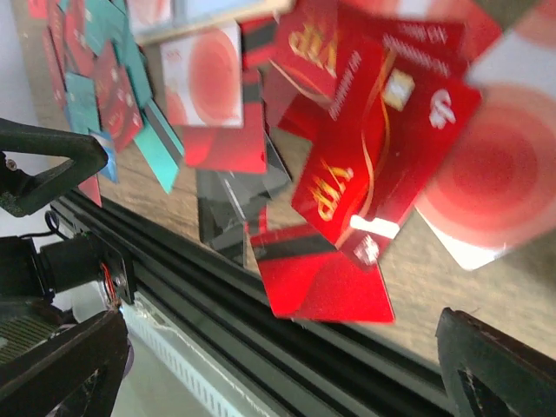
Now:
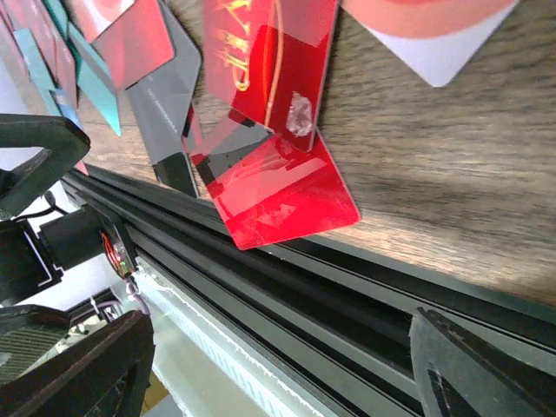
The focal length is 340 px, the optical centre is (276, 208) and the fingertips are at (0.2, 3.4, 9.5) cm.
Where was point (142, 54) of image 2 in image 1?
[231, 158]
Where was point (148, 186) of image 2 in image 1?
[181, 240]
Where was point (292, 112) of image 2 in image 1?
[361, 245]
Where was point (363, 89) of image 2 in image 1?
[416, 251]
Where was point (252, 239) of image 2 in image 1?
[291, 311]
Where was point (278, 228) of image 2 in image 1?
[320, 310]
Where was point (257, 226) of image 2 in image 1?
[301, 303]
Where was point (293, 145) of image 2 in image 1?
[354, 264]
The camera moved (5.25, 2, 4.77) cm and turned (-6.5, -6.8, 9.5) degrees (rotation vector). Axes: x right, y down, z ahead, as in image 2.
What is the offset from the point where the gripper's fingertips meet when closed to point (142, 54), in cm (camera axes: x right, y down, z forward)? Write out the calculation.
In image 1: (231, 158)
Lens distortion: small
Without the rotation = (231, 158) rotated by (6.5, 6.8, -9.5) degrees = (260, 124)
Disparity in x = 260 - 142 = 118 px
Pixels from centre = 260 - 276 = -16 px
Depth = (focal length · move right - pixels from centre · move ahead) / disparity = (340 · 5.25 - (-16) · 4.77) / 118 = (1785 - (-76.32)) / 118 = 1861.32 / 118 = 15.8 cm
Right of the camera = (x - centre x) · depth / focal length = (142 - 276) · 15.8 / 340 = -6.2 cm
Down from the camera = (y - centre y) · depth / focal length = (54 - 208) · 15.8 / 340 = -7.2 cm
Offset = (right, down, depth) - fingertips = (-6.2, -7.2, 15.8) - (0.2, 3.4, 9.5) = (-6.4, -10.6, 6.3) cm
Between the fingers? no
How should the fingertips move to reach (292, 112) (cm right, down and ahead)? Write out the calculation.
In image 1: (361, 245)
Lens distortion: small
Without the rotation = (361, 245) rotated by (6.5, 6.8, -9.5) degrees = (407, 189)
Disparity in x = 407 - 292 = 115 px
Pixels from centre = 407 - 276 = 131 px
Depth = (focal length · move right - pixels from centre · move ahead) / disparity = (340 · 5.25 - 131 · 4.77) / 115 = (1785 - 624.87) / 115 = 1160.13 / 115 = 10.1 cm
Right of the camera = (x - centre x) · depth / focal length = (292 - 276) · 10.1 / 340 = 0.5 cm
Down from the camera = (y - centre y) · depth / focal length = (112 - 208) · 10.1 / 340 = -2.9 cm
Offset = (right, down, depth) - fingertips = (0.5, -2.9, 10.1) - (0.2, 3.4, 9.5) = (0.3, -6.3, 0.6) cm
Between the fingers? no
